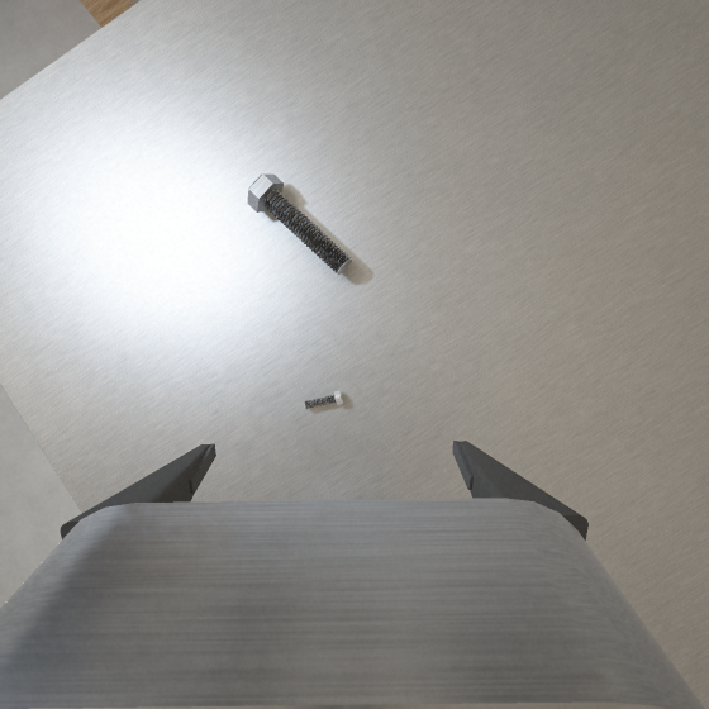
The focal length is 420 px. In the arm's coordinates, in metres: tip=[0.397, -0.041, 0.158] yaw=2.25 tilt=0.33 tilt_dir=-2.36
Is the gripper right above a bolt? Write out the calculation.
Bolt: pixel (324, 400)
Where the gripper would land: (354, 399)
Error right in the image ~ -0.026 m
Error up in the image ~ 0.001 m
Image right, in the arm's axes = (cos(yaw), sin(yaw)) = (cos(2.25), sin(2.25)) = (-0.628, 0.778)
Image up, in the arm's axes = (-sin(yaw), cos(yaw)) = (-0.778, -0.628)
Move = error right * image right + error up * image up = -0.026 * (-0.628, 0.778) + 0.001 * (-0.778, -0.628) = (0.016, -0.021) m
Target = tip + move = (0.397, -0.041) + (0.016, -0.021) = (0.413, -0.062) m
Distance to move = sqrt(0.016**2 + (-0.021)**2) = 0.026 m
Lined up (within 0.02 m)? 0.026 >= 0.02, so no
